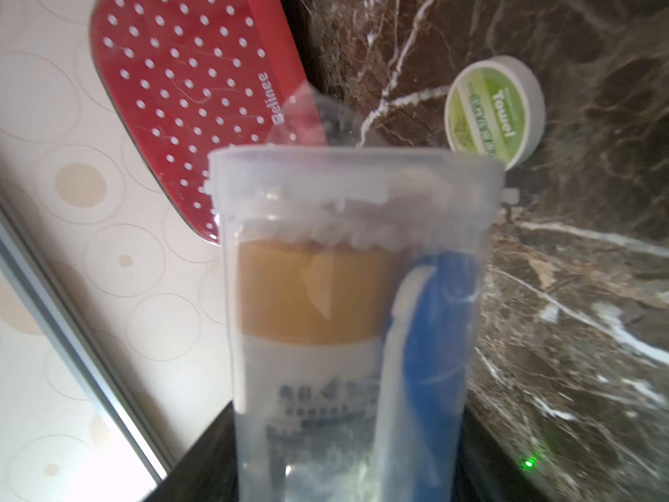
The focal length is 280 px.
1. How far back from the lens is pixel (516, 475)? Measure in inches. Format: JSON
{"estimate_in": 2.3}
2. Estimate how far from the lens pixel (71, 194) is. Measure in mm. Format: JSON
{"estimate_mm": 406}
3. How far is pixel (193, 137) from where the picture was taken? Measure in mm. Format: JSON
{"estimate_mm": 279}
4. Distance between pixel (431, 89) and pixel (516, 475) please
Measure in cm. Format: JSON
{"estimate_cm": 16.2}
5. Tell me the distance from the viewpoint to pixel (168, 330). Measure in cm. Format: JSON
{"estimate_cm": 46.6}
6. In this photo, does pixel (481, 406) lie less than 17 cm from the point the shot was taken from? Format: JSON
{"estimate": false}
